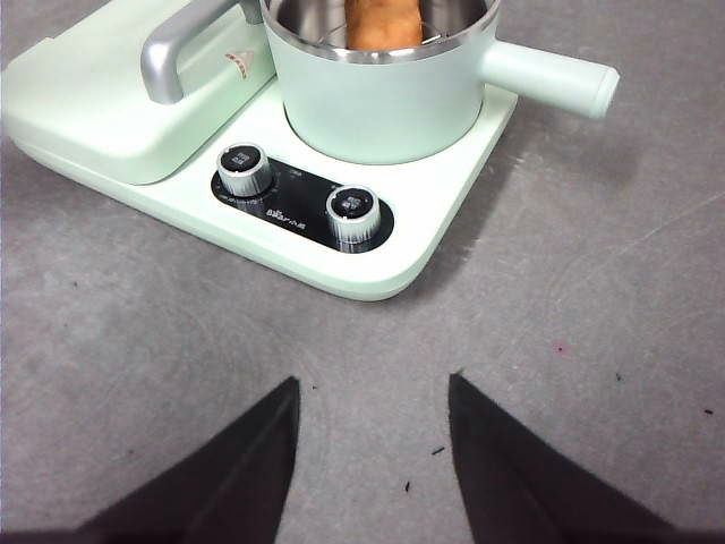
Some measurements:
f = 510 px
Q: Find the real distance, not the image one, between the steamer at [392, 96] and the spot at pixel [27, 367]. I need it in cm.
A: Around 29.9 centimetres
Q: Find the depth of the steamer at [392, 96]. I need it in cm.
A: Around 31.4 centimetres
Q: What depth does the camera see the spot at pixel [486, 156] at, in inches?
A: Around 15.2 inches
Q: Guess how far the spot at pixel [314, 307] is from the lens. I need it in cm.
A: Around 36.2 centimetres
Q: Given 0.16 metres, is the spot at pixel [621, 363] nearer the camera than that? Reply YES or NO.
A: NO
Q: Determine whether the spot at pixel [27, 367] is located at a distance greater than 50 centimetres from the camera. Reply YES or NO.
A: NO
